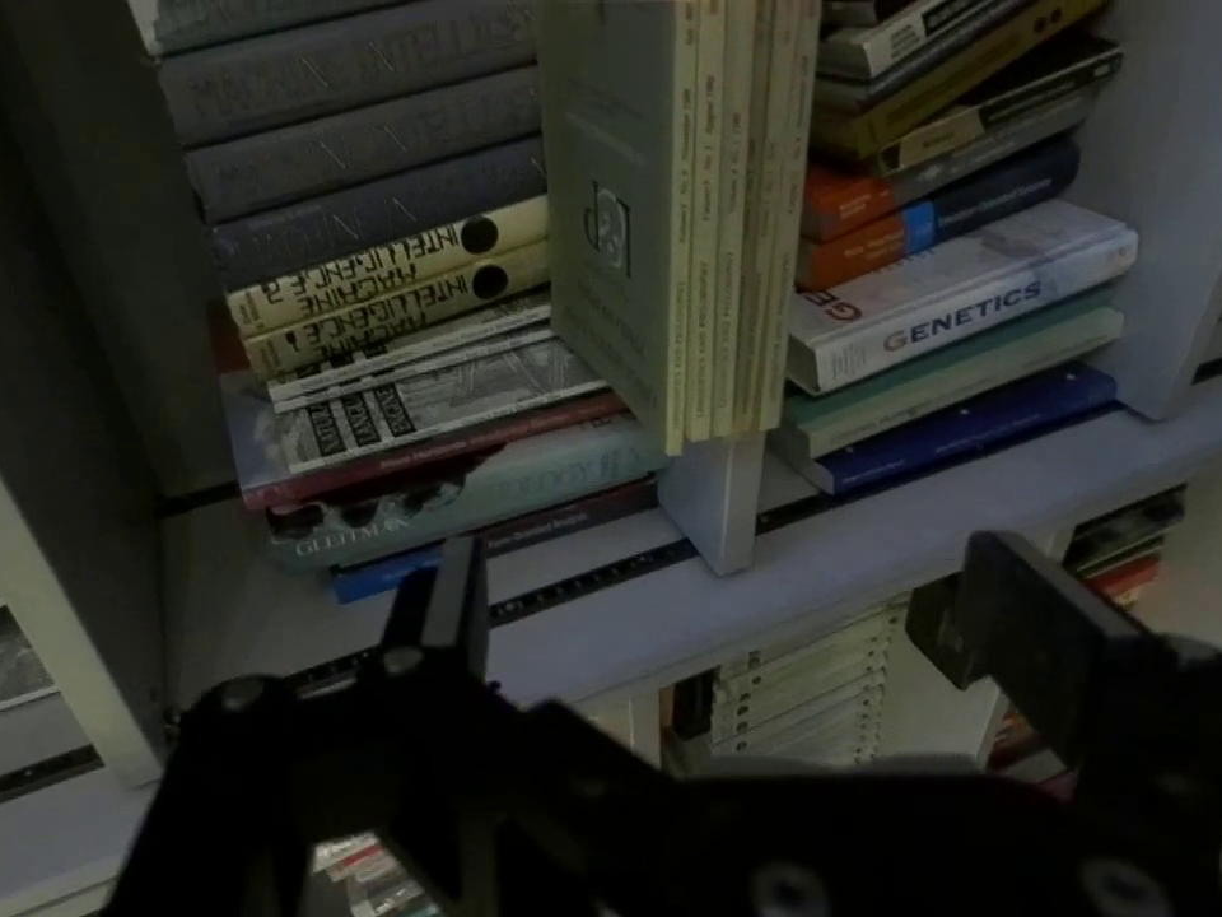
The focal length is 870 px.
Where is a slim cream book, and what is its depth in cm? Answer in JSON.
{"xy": [355, 278], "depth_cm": 51.5}
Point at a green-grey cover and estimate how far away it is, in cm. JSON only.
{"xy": [615, 91], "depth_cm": 39.9}
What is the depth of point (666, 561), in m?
0.60
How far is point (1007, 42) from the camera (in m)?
0.59
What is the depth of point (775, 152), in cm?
37.4
